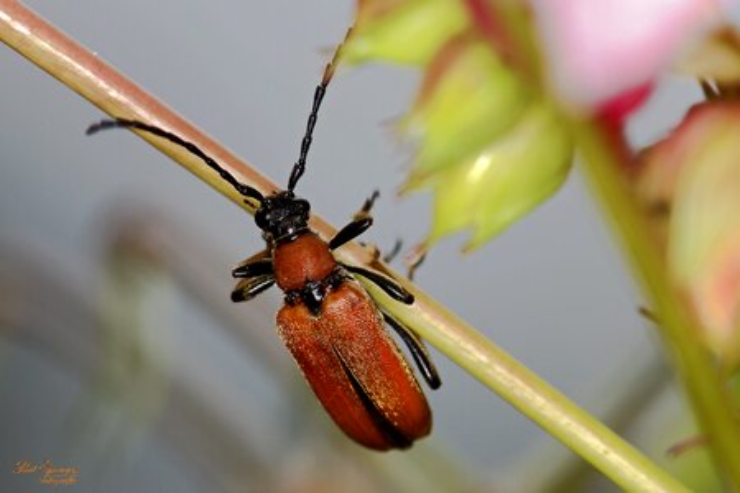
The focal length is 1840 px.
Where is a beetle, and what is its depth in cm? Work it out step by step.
Pixel: (328, 304)
Opposite edges: (137, 120), (410, 446)
Span in pixels = √((410 - 137)² + (446 - 120)²) = 425 px
Real span ≈ 2.4 cm
Distance from the camera = focal length × real span / span in pixels = 1840 × 2.4 / 425 = 10.4 cm
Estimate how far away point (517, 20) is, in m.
0.060
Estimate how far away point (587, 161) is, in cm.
6.0
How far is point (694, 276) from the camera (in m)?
0.063
